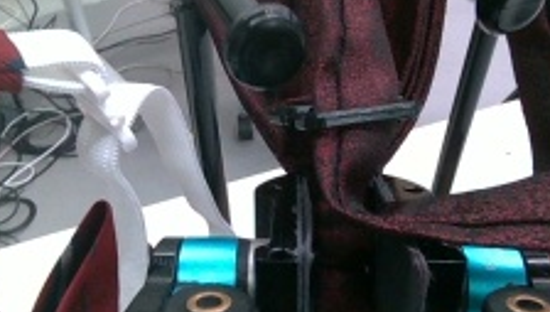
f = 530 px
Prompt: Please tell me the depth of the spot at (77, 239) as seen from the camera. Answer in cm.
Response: The camera is 13.6cm from the spot at (77, 239).

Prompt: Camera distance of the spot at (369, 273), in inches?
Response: Approximately 3.6in.

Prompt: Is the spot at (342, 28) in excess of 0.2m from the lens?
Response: no

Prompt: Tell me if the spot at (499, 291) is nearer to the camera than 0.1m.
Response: yes

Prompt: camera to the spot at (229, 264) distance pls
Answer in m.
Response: The camera is 0.082m from the spot at (229, 264).

